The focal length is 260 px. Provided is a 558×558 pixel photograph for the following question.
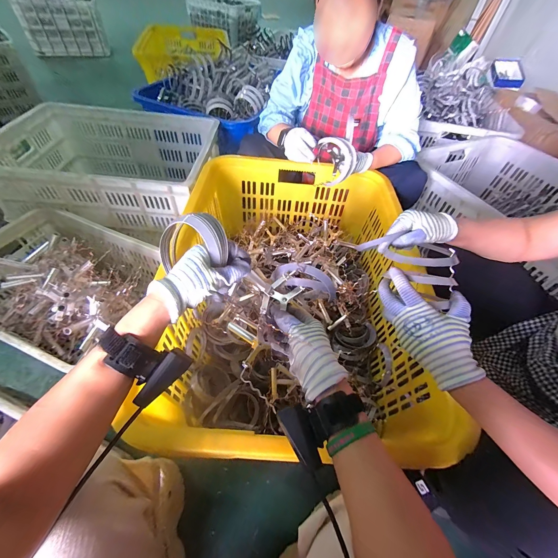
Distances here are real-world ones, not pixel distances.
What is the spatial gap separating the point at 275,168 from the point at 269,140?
99 mm

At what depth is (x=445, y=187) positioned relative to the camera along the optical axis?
950 millimetres

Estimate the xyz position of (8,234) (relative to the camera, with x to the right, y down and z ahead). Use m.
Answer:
(-0.792, -0.131, 0.776)

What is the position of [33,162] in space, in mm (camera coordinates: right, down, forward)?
(-934, -442, 1004)

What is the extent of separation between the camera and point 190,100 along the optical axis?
118.3 centimetres

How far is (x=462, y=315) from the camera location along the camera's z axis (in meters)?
0.379

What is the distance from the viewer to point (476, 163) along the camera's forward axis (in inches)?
50.44

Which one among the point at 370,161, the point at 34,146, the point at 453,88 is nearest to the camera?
the point at 370,161

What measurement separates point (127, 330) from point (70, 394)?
0.238ft

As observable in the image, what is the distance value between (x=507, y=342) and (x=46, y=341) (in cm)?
114.2

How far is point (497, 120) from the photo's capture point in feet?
4.337

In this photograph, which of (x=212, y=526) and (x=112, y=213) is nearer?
(x=212, y=526)

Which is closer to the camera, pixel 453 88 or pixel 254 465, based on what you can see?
pixel 254 465

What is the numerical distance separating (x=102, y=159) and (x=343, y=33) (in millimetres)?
1085

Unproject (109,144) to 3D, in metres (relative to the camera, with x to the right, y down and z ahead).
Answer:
(-0.736, -0.581, 1.146)

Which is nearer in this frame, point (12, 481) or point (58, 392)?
point (12, 481)

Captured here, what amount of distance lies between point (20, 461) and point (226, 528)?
0.607 m

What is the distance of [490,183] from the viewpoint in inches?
52.13

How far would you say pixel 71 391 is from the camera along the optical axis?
253mm

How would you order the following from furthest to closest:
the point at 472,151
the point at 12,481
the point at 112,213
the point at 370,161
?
the point at 472,151 → the point at 112,213 → the point at 370,161 → the point at 12,481

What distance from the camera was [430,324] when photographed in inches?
14.44

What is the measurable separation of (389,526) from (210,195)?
0.797 m

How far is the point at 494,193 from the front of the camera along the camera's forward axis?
4.328ft
